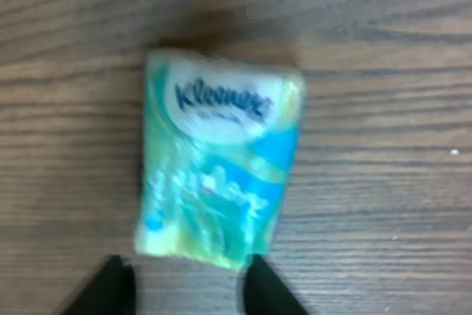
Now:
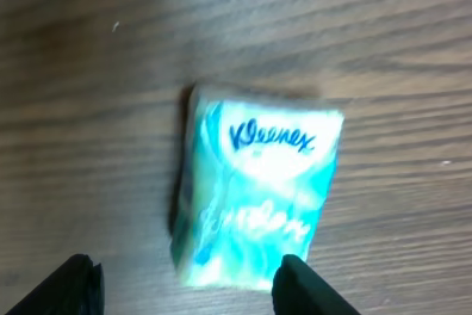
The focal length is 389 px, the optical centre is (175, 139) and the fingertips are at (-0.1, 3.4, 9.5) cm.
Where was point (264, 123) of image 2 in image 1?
[210, 83]
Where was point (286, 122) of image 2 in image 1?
[235, 83]
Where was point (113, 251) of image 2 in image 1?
[89, 216]
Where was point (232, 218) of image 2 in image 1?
[183, 184]
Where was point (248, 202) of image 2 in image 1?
[198, 167]
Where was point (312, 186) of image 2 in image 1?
[268, 156]
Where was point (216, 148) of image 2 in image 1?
[162, 108]
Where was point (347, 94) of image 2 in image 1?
[328, 66]
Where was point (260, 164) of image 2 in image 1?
[208, 126]
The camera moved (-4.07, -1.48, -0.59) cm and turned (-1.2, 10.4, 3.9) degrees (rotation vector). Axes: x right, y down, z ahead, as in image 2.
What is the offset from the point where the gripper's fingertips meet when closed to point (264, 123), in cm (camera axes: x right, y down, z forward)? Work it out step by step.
Match in image 1: (210, 83)
Lens distortion: small
With the camera's turn undone = (210, 83) rotated by (1.2, -10.4, -3.9) degrees = (135, 75)
Shift in x = 135 - 264 = -129 px
Pixels from centre = 135 - 175 = -40 px
Depth = (focal length × move right - pixels from centre × move ahead) / shift = (389 × (-4.07) - (-40) × (-0.59)) / (-129) = (-1583.23 - 23.6) / (-129) = -1606.83 / (-129) = 12.5 cm
Right of the camera = (x - centre x) × depth / focal length = (264 - 175) × 12.5 / 389 = 2.9 cm
Down from the camera = (y - centre y) × depth / focal length = (123 - 139) × 12.5 / 389 = -0.5 cm
Offset = (right, down, depth) - fingertips = (2.9, -0.5, 12.5) - (-0.1, 3.4, 9.5) = (3.0, -3.9, 3.0) cm
Is that point where the fingertips would close? no
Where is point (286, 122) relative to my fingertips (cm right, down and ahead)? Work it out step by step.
Match in image 1: (235, 83)
Lens distortion: small
With the camera's turn undone = (235, 83) rotated by (1.2, -10.4, -3.9) degrees = (160, 74)
Shift in x = 160 - 286 = -126 px
Pixels from centre = 160 - 175 = -15 px
Depth = (focal length × move right - pixels from centre × move ahead) / shift = (389 × (-4.07) - (-15) × (-0.59)) / (-126) = (-1583.23 - 8.85) / (-126) = -1592.08 / (-126) = 12.6 cm
Right of the camera = (x - centre x) × depth / focal length = (286 - 175) × 12.6 / 389 = 3.6 cm
Down from the camera = (y - centre y) × depth / focal length = (122 - 139) × 12.6 / 389 = -0.6 cm
Offset = (right, down, depth) - fingertips = (3.6, -0.6, 12.6) - (-0.1, 3.4, 9.5) = (3.7, -4.0, 3.1) cm
Is that point where the fingertips would close? no
